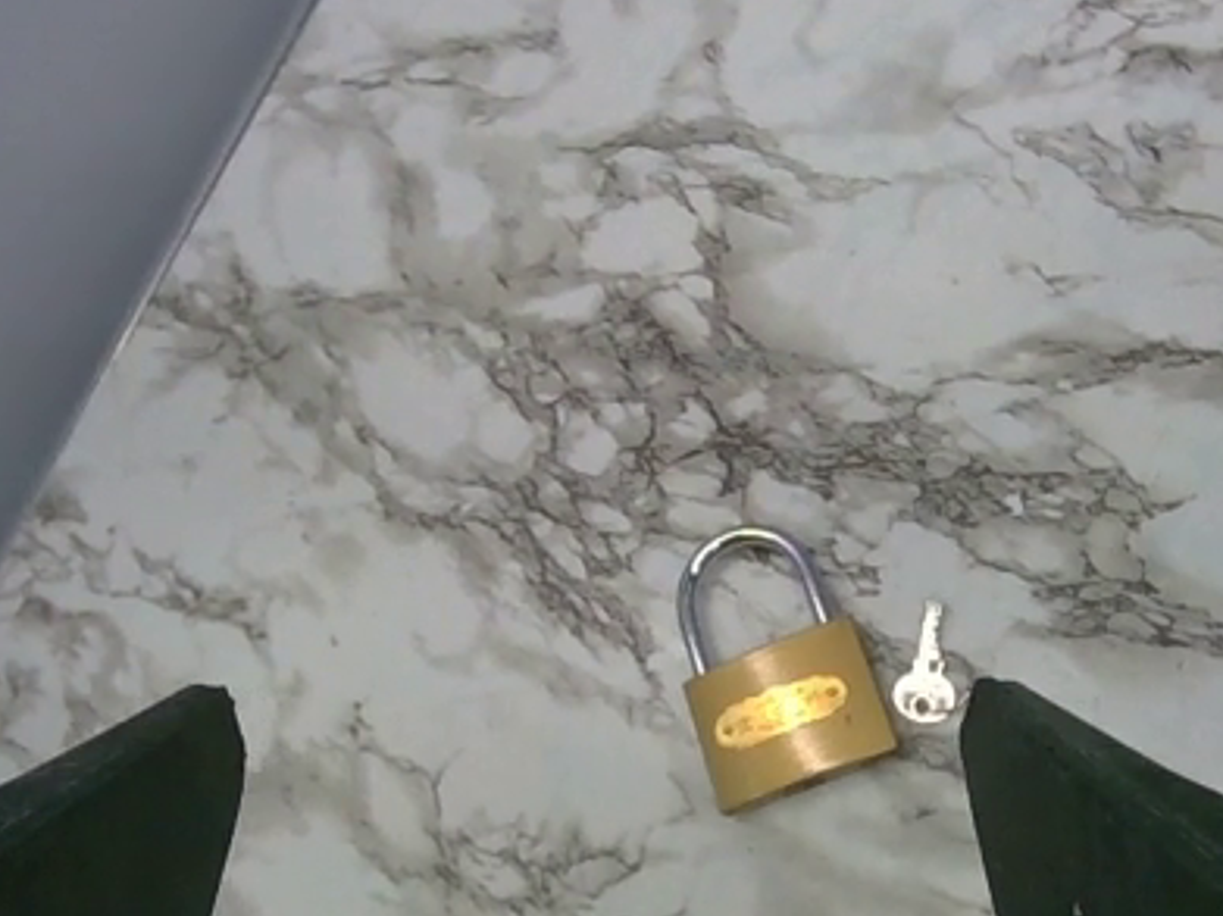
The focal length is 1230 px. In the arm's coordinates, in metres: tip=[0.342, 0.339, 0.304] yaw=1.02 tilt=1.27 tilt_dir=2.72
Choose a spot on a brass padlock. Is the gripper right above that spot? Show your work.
Brass padlock: at (789, 717)
Where the gripper would land: (979, 911)
Offset right in the picture: about -0.055 m
Offset up in the picture: about 0.066 m
Picture right, in the arm's axes = (cos(yaw), sin(yaw)) = (cos(1.02), sin(1.02)) = (0.523, 0.852)
Picture up, in the arm's axes = (-sin(yaw), cos(yaw)) = (-0.852, 0.523)
Move = offset right * picture right + offset up * picture up = -0.055 * (0.523, 0.852) + 0.066 * (-0.852, 0.523) = (-0.085, -0.012) m
New position = tip + move = (0.342, 0.339) + (-0.085, -0.012) = (0.257, 0.327) m
Distance to move = sqrt((-0.085)^2 + (-0.012)^2) = 0.086 m
Lined up (within 0.02 m)? 0.086 >= 0.02, so no
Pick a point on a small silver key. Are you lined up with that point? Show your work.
Small silver key: at (924, 695)
Where the gripper would land: (979, 911)
Offset right in the picture: about -0.012 m
Offset up in the picture: about 0.073 m
Picture right, in the arm's axes = (cos(yaw), sin(yaw)) = (cos(1.02), sin(1.02)) = (0.523, 0.852)
Picture up, in the arm's axes = (-sin(yaw), cos(yaw)) = (-0.852, 0.523)
Move = offset right * picture right + offset up * picture up = -0.012 * (0.523, 0.852) + 0.073 * (-0.852, 0.523) = (-0.068, 0.028) m
New position = tip + move = (0.342, 0.339) + (-0.068, 0.028) = (0.274, 0.367) m
Distance to move = sqrt((-0.068)^2 + 0.028^2) = 0.074 m
Lined up (within 0.02 m)? 0.074 >= 0.02, so no
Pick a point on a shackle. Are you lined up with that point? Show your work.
Shackle: at (742, 539)
Where the gripper would land: (979, 911)
Offset right in the picture: about -0.072 m
Offset up in the picture: about 0.139 m
Picture right, in the arm's axes = (cos(yaw), sin(yaw)) = (cos(1.02), sin(1.02)) = (0.523, 0.852)
Picture up, in the arm's axes = (-sin(yaw), cos(yaw)) = (-0.852, 0.523)
Move = offset right * picture right + offset up * picture up = -0.072 * (0.523, 0.852) + 0.139 * (-0.852, 0.523) = (-0.156, 0.011) m
New position = tip + move = (0.342, 0.339) + (-0.156, 0.011) = (0.186, 0.350) m
Distance to move = sqrt((-0.156)^2 + 0.011^2) = 0.156 m
Lined up (within 0.02 m)? 0.156 >= 0.02, so no
